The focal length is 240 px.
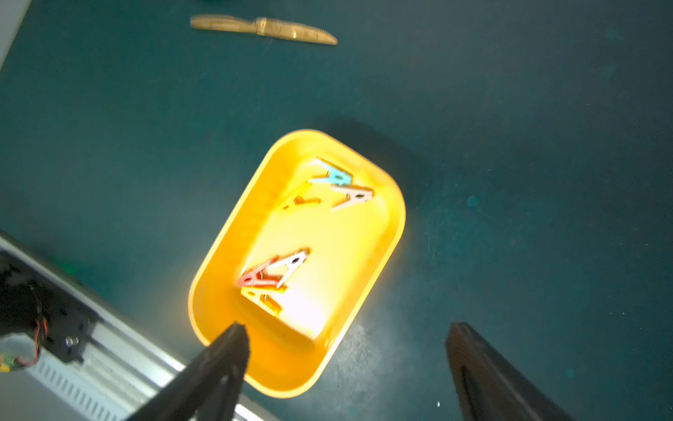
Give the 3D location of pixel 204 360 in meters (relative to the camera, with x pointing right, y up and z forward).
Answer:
(-0.041, -0.044, 0.073)

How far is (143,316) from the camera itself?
1.091 ft

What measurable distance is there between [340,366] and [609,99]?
46.0 centimetres

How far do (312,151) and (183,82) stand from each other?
0.763 ft

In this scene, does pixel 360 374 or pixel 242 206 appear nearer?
pixel 242 206

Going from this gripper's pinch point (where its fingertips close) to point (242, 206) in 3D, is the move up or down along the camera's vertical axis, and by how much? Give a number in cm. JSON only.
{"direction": "up", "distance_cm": 5.3}

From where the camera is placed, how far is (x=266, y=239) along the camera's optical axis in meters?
0.320

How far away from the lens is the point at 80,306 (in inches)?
12.93

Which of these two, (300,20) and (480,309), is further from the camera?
(300,20)

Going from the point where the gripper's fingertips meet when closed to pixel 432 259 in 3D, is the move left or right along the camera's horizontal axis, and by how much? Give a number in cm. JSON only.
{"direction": "right", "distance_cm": 11.5}

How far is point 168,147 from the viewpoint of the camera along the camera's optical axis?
34.8 cm

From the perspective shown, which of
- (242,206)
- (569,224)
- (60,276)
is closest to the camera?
(242,206)

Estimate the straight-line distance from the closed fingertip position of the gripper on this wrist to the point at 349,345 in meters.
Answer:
0.234

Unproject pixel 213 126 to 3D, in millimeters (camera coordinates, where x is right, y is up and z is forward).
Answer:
(-181, 111, 344)

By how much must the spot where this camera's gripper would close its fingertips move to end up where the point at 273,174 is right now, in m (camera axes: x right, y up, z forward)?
(-0.083, 0.090, 0.194)

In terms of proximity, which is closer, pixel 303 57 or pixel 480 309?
pixel 480 309

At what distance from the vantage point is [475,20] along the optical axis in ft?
1.046

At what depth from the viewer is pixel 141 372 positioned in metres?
0.326

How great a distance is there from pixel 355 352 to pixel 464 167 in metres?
0.261

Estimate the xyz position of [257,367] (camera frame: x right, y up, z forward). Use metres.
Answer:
(-0.093, -0.172, 0.272)

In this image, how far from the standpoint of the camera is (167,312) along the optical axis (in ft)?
1.078

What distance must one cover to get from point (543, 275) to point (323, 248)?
0.270m

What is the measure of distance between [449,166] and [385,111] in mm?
108

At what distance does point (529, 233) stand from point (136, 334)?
21.27 inches

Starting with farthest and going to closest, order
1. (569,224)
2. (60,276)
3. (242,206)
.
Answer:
(60,276), (569,224), (242,206)

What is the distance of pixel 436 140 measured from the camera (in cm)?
31.1

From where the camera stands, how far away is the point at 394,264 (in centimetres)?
30.3
